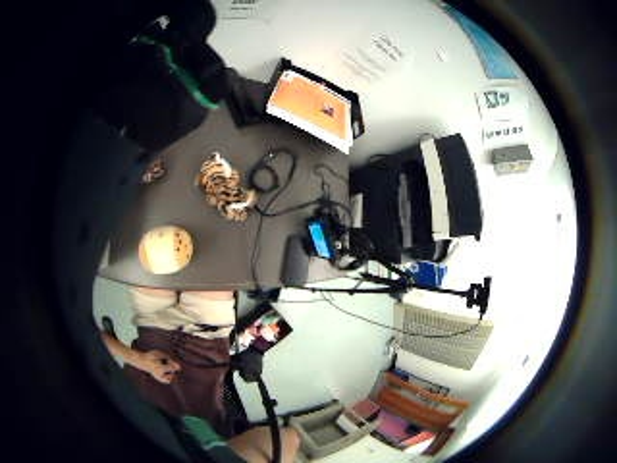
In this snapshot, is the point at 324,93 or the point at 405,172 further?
the point at 405,172

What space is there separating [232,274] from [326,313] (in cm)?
134.3

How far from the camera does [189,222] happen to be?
0.298 metres

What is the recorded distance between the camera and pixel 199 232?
310mm

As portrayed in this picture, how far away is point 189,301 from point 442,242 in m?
1.219

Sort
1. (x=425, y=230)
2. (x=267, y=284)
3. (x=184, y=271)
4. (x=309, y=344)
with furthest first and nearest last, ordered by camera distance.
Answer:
1. (x=309, y=344)
2. (x=425, y=230)
3. (x=267, y=284)
4. (x=184, y=271)

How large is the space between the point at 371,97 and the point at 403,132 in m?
0.299

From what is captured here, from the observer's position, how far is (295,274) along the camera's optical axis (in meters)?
0.424

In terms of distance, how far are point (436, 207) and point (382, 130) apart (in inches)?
19.13

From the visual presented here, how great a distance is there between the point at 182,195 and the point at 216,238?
0.147 meters

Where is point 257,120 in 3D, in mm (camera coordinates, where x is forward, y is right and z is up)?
(385, -177, 327)

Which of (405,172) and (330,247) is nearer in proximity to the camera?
(330,247)

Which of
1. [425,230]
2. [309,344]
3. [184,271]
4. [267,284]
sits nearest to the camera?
[184,271]

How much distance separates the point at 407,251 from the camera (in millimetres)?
693

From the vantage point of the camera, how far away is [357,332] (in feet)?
5.175

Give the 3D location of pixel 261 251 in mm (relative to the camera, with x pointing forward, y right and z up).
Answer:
(393, -146, -81)

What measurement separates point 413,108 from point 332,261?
2.442 ft

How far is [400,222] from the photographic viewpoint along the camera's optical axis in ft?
2.245

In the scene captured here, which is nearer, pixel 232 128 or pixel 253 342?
pixel 232 128

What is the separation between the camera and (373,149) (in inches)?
33.42

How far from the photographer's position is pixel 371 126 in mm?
651

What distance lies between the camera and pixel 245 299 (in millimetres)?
994

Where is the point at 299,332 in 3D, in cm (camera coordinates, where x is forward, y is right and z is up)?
(118.1, -12.7, -105.2)
